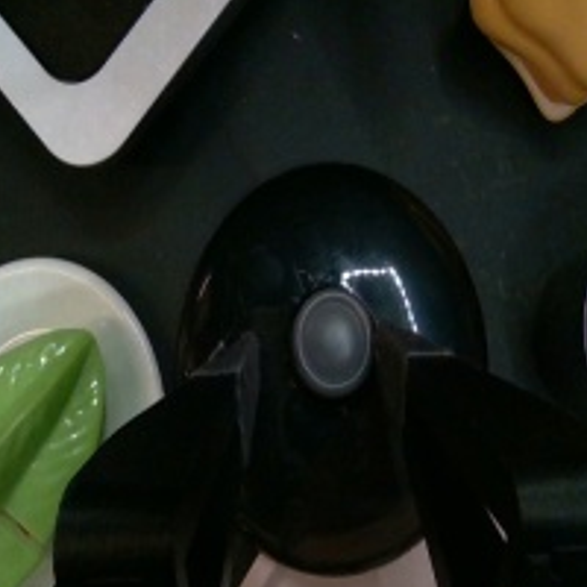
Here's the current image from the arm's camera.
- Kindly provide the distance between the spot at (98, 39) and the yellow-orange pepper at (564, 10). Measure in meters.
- 0.171 m
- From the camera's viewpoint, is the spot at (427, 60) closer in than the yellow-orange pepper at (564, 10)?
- No
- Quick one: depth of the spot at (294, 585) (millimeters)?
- 177 mm
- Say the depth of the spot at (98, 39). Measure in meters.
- 0.177 m
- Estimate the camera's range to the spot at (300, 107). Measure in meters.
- 0.194 m
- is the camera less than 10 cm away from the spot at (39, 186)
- No
